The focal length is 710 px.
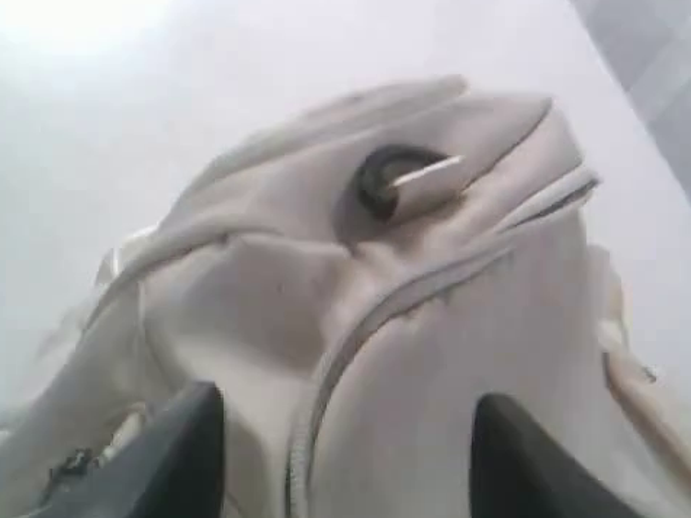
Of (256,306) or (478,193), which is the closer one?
(256,306)

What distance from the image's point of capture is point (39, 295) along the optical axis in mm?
380

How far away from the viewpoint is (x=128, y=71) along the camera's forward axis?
500 millimetres

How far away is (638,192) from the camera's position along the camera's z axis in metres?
0.663

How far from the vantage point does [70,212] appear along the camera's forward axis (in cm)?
41.6

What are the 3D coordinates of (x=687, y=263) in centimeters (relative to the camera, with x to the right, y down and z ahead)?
(29.9, 0.4, 62.7)

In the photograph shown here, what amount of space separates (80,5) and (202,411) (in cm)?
49.4

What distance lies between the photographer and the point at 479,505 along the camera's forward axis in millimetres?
111

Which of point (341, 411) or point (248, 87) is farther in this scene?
point (248, 87)

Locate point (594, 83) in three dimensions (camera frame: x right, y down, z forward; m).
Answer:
(0.260, -0.184, 0.748)

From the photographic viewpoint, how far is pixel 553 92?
2.320 ft

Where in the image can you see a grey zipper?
[331, 357]

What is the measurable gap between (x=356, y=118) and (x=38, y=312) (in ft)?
0.707

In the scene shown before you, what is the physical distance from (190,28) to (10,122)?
0.172 m

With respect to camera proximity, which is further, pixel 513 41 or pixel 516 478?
pixel 513 41

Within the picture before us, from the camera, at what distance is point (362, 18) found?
654 millimetres

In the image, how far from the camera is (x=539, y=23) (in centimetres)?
77.9

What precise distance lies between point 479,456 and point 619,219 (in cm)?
56.2
